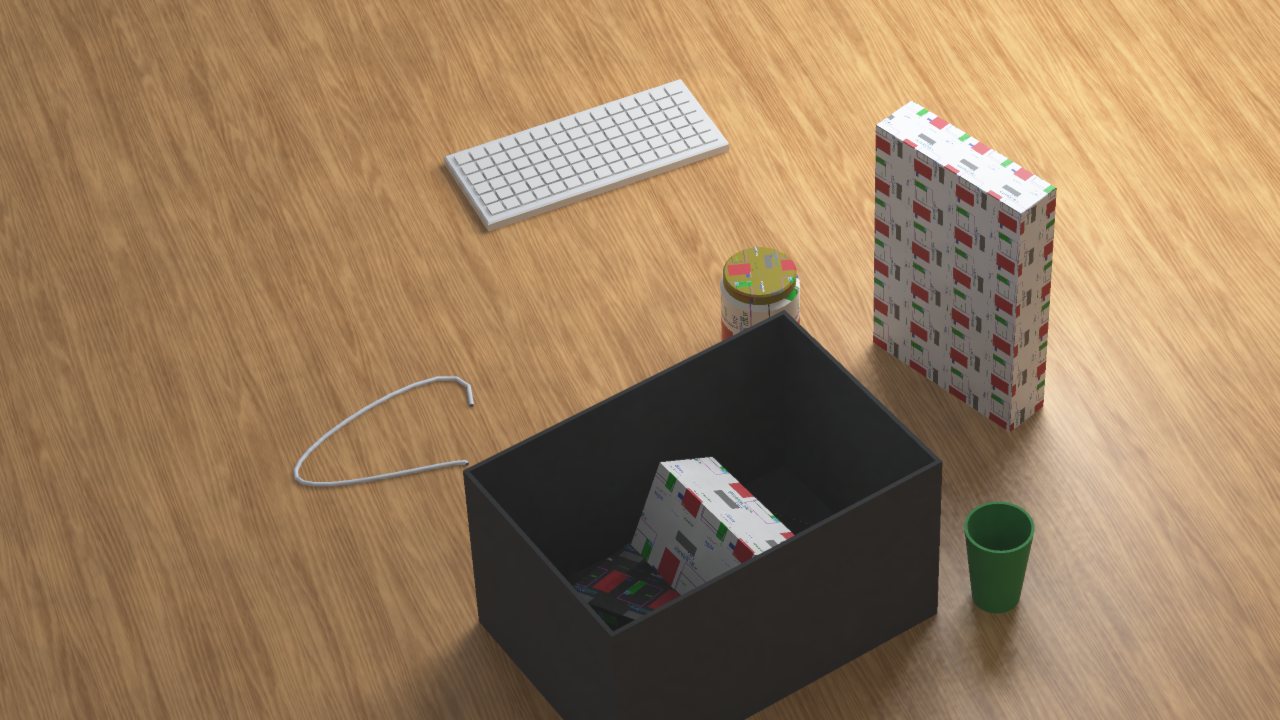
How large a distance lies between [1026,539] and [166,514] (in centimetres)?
89.3

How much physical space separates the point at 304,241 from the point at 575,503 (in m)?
0.611

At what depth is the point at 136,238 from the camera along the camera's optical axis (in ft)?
12.907

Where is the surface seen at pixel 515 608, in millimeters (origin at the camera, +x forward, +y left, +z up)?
(3390, 121, -242)

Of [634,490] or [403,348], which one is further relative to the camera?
[403,348]

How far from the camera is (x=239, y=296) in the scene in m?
3.859

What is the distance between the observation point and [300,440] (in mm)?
3696

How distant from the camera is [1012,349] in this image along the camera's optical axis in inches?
140.95

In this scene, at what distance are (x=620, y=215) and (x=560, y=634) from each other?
0.754 m

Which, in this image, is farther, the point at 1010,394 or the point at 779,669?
the point at 1010,394

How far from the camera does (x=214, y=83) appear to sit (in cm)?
412.4

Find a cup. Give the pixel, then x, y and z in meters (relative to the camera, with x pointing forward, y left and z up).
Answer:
(998, 554), at (3.410, -0.351, -0.190)

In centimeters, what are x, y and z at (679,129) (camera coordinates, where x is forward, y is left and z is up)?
(400.7, -4.5, 26.5)

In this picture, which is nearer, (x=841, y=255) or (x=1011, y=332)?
(x=1011, y=332)

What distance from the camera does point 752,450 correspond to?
11.786ft

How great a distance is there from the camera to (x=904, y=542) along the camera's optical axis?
11.086ft

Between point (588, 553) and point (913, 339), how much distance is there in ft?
1.448

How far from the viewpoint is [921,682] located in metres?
3.425
